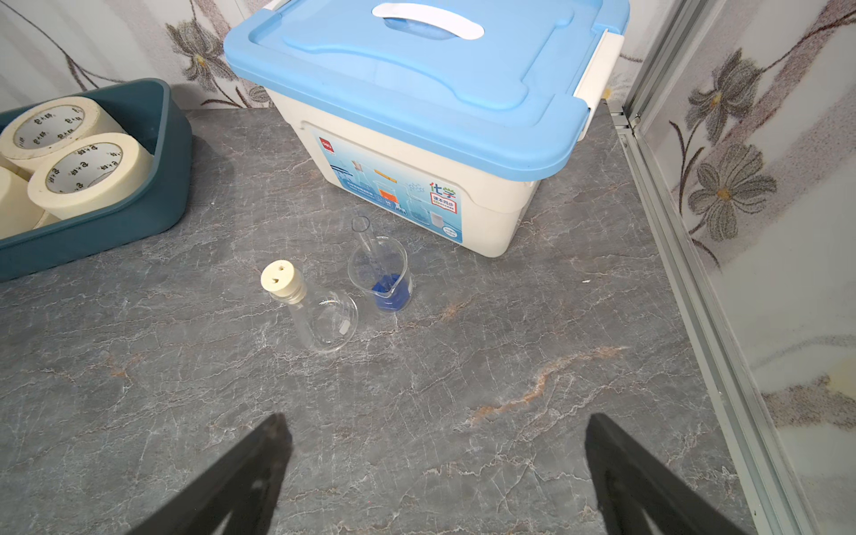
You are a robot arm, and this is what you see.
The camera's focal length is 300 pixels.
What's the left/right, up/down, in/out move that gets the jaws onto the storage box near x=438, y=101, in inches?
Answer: right 0.0 / up 3.4 / forward 7.6
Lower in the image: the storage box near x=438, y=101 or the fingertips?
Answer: the fingertips
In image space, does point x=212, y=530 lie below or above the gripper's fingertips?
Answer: below
